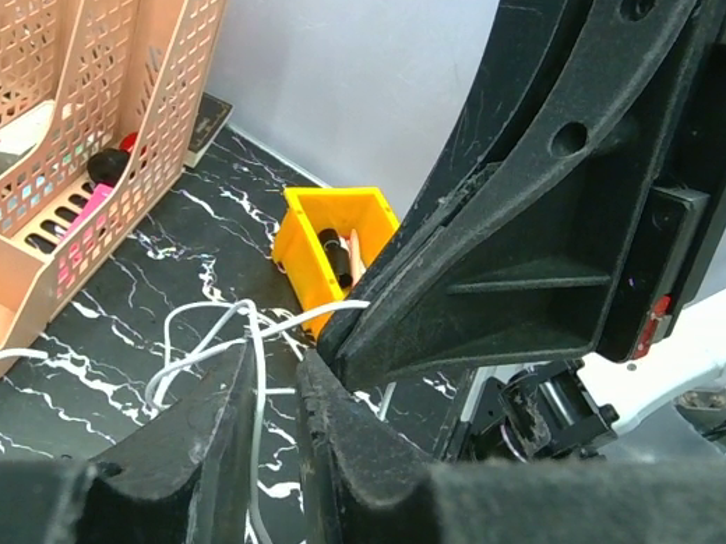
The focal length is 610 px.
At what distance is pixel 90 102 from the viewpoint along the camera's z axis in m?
0.553

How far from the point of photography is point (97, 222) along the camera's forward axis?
1.632ft

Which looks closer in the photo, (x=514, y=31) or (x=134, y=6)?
(x=514, y=31)

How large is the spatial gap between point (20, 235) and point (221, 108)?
337mm

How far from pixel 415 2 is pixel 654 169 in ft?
1.842

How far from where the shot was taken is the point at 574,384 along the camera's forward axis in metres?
0.500

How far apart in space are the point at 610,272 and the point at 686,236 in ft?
0.065

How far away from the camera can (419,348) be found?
0.530ft

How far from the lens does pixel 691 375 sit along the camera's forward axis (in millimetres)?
472

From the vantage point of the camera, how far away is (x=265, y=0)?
2.344 ft

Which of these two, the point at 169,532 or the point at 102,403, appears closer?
the point at 169,532

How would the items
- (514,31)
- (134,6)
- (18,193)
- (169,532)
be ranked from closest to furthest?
(169,532), (514,31), (18,193), (134,6)

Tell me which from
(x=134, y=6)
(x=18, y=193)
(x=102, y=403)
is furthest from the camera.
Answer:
(x=134, y=6)

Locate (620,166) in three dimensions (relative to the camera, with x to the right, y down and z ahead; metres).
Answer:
(0.065, -0.027, 0.165)

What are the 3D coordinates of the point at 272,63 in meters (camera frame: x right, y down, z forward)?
(-0.115, -0.263, 0.757)

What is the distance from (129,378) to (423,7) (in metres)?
0.485

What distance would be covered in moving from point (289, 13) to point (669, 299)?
64.2cm

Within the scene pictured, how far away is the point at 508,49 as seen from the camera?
169mm

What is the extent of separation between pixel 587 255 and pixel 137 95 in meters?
0.564

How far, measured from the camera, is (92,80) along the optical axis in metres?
0.535

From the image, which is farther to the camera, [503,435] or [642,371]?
[503,435]

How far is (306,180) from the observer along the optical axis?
0.771 metres

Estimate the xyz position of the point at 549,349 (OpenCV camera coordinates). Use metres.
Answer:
(0.052, 0.022, 0.178)
